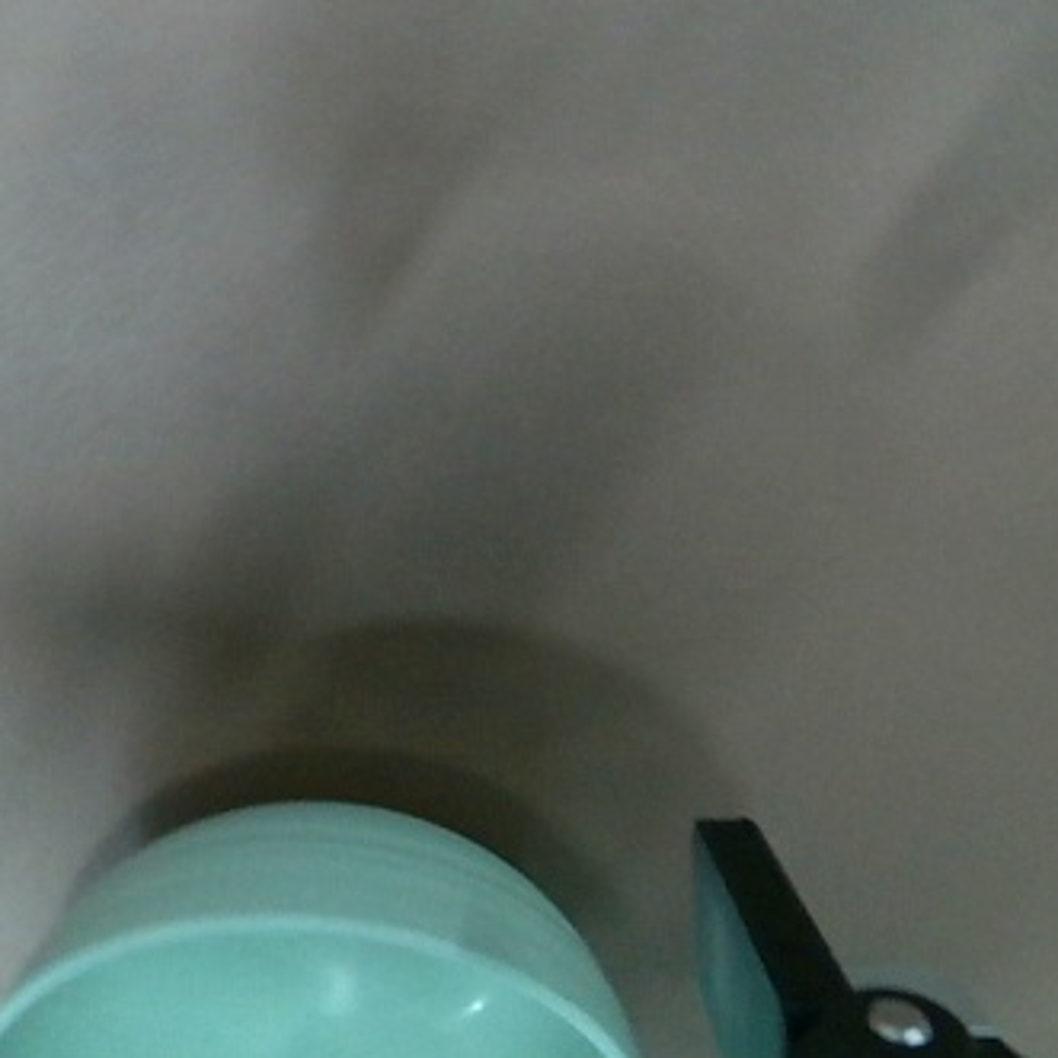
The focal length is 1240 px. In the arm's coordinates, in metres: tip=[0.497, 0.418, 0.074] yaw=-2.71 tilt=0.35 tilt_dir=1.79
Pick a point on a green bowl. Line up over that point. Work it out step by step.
Green bowl: pixel (321, 976)
Spot straight below the gripper: (385, 528)
Error right in the image ≈ -0.014 m
Error up in the image ≈ -0.098 m
Image right, in the arm's axes = (cos(yaw), sin(yaw)) = (cos(-2.71), sin(-2.71)) = (-0.908, -0.418)
Image up, in the arm's axes = (-sin(yaw), cos(yaw)) = (0.418, -0.908)
Move = error right × image right + error up × image up = -0.014 × (-0.908, -0.418) + (-0.098) × (0.418, -0.908) = (-0.028, 0.095) m
New position = tip + move = (0.497, 0.418) + (-0.028, 0.095) = (0.469, 0.513) m
Distance to move = √((-0.028)² + 0.095²) = 0.099 m
Lined up before the move (within 0.02 m)? 0.099 ≥ 0.02, so no
